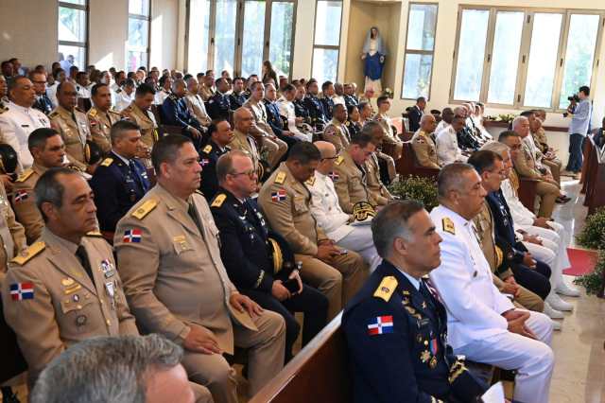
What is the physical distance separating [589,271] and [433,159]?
8.70ft

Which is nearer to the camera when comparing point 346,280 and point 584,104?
point 346,280

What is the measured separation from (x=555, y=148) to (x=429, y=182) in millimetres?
7825

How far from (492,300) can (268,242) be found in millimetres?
1152

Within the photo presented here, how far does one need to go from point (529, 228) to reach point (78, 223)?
146 inches

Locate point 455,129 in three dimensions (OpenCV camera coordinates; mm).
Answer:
(1903, -901, 8305)

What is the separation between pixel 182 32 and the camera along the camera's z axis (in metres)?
16.2

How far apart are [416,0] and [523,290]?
37.4ft

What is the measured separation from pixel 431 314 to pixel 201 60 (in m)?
14.8

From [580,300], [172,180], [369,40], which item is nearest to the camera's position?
[172,180]

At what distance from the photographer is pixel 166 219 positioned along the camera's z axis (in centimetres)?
271

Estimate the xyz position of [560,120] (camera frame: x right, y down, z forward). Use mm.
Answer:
(5276, -1655, 13648)

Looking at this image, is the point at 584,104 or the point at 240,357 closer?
the point at 240,357

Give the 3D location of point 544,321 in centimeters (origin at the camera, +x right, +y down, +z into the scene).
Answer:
(118, 58, 323)

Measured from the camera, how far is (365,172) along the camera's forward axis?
18.1 feet

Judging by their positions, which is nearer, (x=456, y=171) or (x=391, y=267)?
(x=391, y=267)

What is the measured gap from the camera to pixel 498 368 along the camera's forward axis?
3.21 metres

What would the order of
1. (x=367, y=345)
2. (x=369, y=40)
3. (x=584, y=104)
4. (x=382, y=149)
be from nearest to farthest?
1. (x=367, y=345)
2. (x=382, y=149)
3. (x=584, y=104)
4. (x=369, y=40)

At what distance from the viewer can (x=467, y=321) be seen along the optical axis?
9.30 ft

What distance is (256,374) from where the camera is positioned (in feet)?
9.53

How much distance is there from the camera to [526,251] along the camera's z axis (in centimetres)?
426

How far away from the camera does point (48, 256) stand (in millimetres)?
2201

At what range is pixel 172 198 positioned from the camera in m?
2.81
